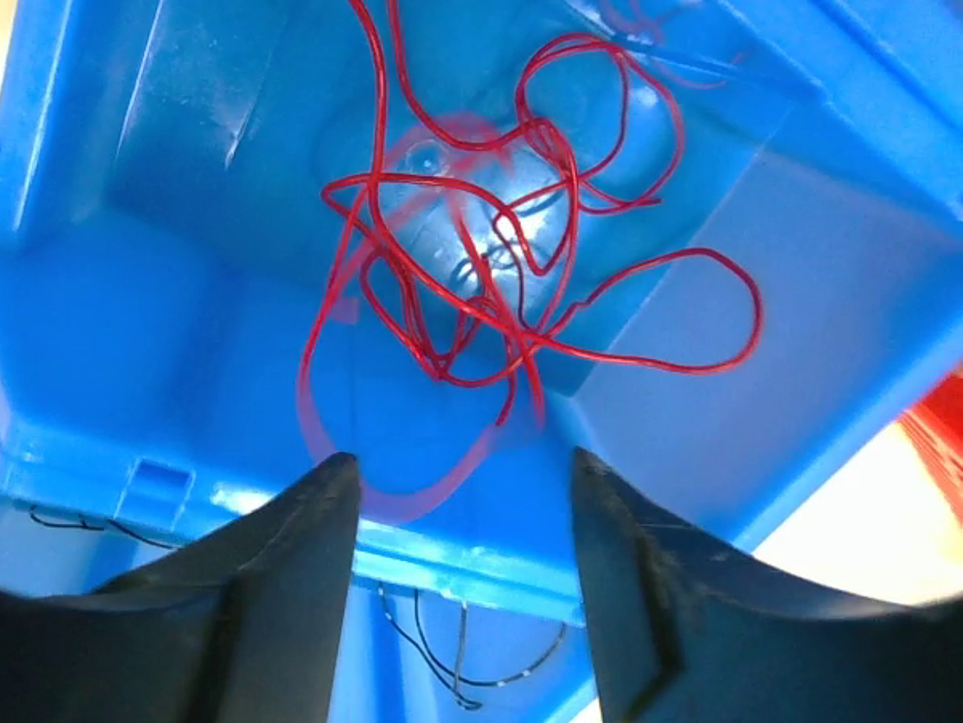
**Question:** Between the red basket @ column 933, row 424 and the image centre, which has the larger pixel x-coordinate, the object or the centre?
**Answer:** the object

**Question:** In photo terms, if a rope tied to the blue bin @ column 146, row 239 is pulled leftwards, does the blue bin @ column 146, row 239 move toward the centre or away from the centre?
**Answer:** away from the centre

